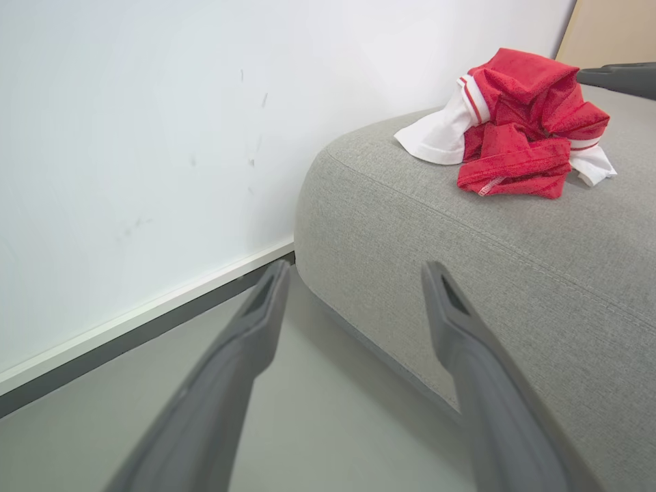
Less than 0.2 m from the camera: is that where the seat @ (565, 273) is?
no
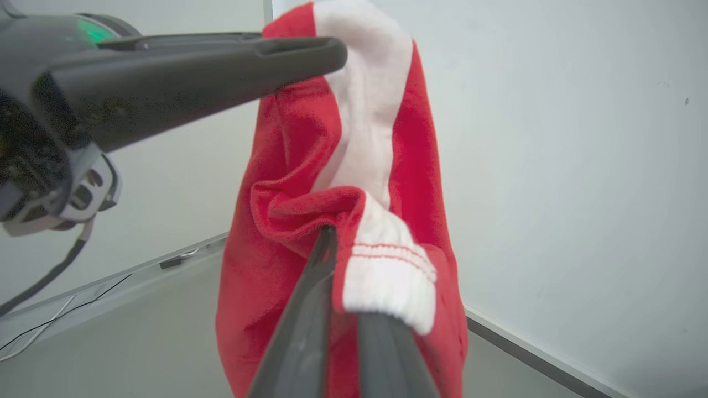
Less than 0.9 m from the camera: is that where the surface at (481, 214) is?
yes
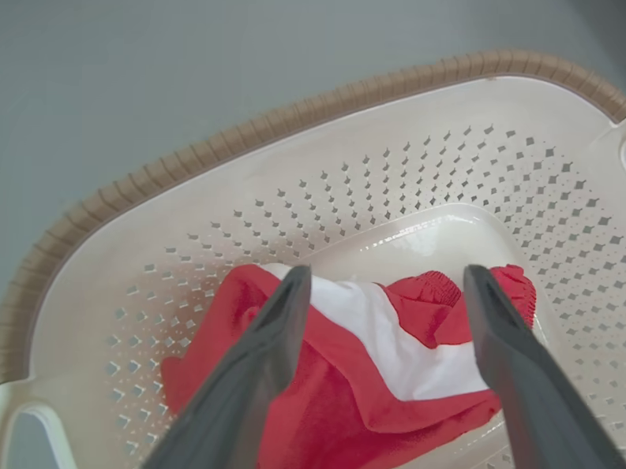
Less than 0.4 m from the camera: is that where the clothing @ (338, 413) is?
yes
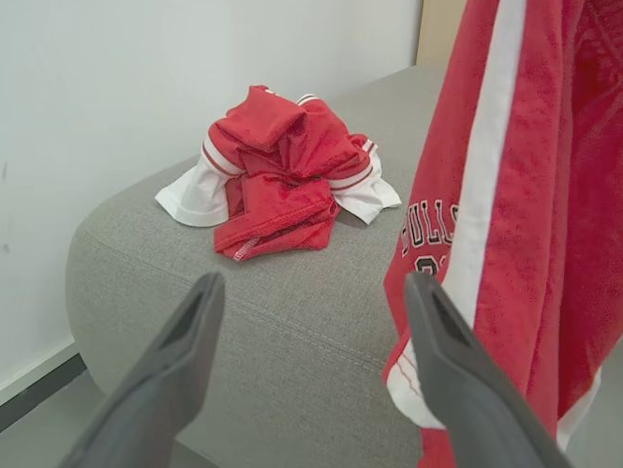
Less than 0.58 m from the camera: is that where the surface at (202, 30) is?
no
